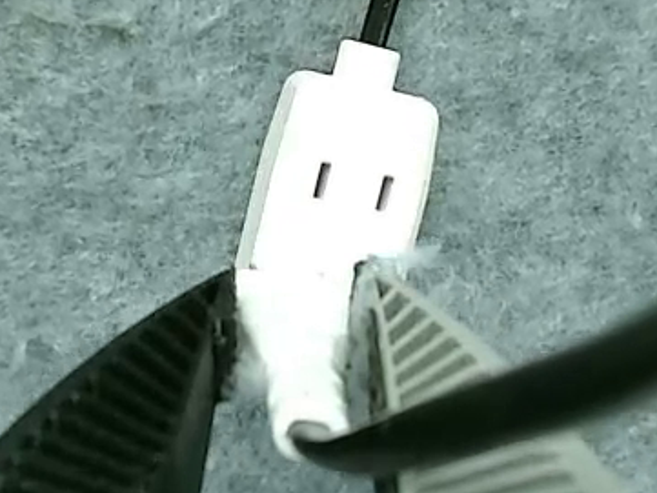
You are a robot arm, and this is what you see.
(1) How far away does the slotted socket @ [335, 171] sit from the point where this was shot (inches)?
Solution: 6
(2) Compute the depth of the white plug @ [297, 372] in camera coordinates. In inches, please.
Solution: 5
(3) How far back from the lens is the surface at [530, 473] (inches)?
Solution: 3
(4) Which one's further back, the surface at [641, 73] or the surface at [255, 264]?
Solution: surface at [641, 73]
